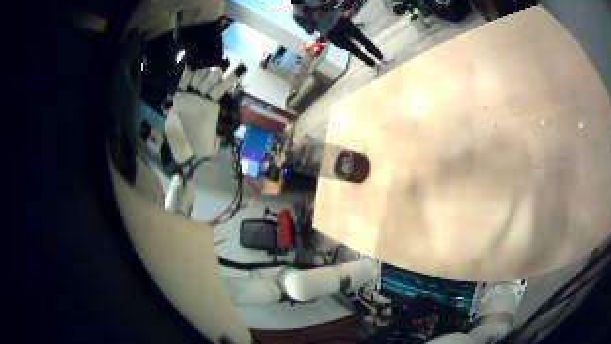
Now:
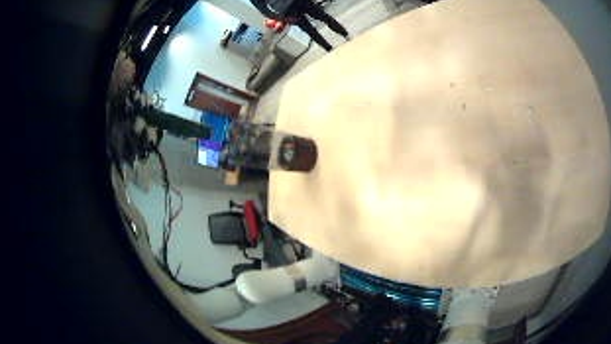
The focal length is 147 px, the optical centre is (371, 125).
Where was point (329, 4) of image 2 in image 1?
[362, 28]
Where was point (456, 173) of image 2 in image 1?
[492, 181]
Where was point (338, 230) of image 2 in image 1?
[387, 235]
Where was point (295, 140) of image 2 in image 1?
[353, 154]
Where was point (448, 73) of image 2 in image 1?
[483, 97]
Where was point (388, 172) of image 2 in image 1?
[435, 182]
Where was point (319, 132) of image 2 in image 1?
[370, 148]
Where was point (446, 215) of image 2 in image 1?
[484, 216]
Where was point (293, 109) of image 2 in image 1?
[343, 127]
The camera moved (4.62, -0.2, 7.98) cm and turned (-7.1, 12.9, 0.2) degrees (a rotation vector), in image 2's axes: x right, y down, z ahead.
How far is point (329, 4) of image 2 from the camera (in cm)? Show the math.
Same point in image 1: (362, 28)
Lens distortion: too large to triangulate
Depth by eye ≈ 277.8 cm
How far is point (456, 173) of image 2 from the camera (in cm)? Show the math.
Same point in image 1: (492, 181)
Lens distortion: too large to triangulate
Depth by eye ≈ 24.4 cm
